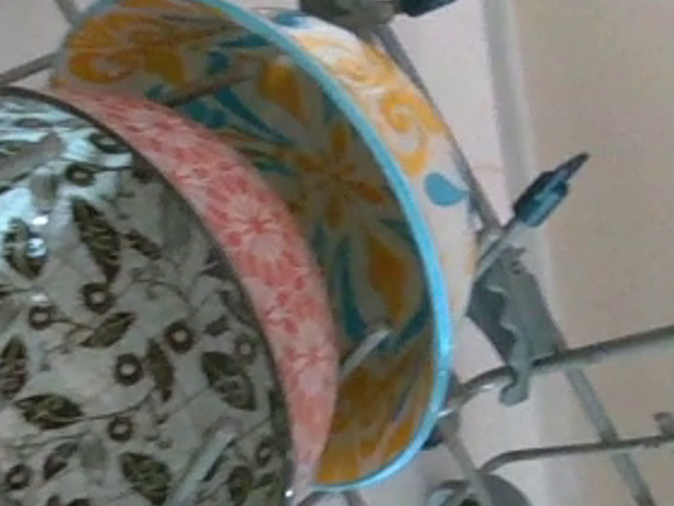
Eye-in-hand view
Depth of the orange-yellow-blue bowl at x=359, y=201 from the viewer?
236 millimetres, roughly.
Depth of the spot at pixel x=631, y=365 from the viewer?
427 millimetres, roughly.
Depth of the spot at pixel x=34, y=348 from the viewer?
242 millimetres, roughly.
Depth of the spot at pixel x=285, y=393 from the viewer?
160 millimetres, roughly.
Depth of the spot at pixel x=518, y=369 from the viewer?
276 millimetres, roughly.
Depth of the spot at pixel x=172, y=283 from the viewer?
237 millimetres, roughly.
